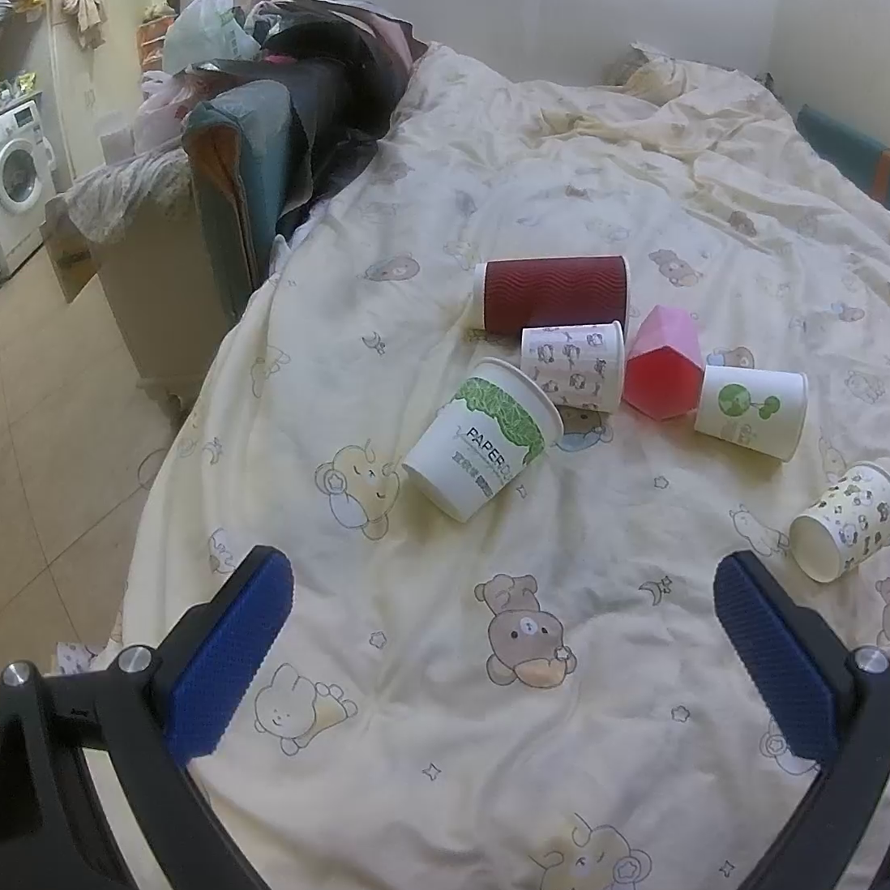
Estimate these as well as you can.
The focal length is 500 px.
> If the pink faceted cup at [663, 374] should be pushed toward the PAPER CUP, do the fingers go on its right or left side in the camera image?
Right.
> Swiping on a touchscreen showing this image from the tree-logo cup at [752, 411] straight over to the PAPER CUP, would the swipe go right or left?
Left.
> If we cropped this photo down to only its left half, would the tree-logo cup at [752, 411] still be in it?
No.
